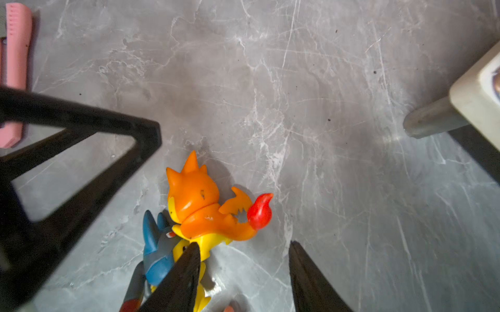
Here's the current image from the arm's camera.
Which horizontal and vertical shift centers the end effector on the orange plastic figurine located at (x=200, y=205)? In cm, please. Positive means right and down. (-2.9, -0.1)
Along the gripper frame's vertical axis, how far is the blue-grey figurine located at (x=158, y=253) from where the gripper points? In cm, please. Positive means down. 2.3
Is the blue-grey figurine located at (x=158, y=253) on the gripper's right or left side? left
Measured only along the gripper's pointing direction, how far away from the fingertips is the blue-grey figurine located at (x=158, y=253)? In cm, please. 1.5
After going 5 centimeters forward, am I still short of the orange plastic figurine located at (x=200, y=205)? nope
